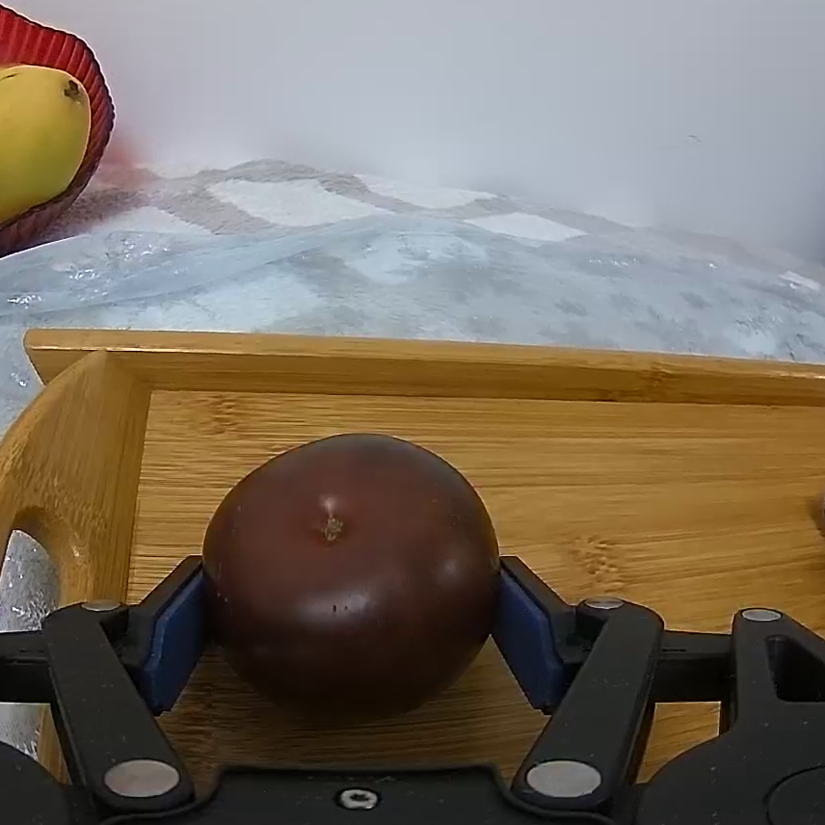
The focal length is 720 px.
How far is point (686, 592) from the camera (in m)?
0.195
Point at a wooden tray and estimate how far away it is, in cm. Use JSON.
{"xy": [668, 482], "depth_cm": 23.4}
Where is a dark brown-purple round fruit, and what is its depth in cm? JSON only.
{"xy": [352, 556], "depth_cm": 12.8}
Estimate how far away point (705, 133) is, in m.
0.555
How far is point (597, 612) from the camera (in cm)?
10.3
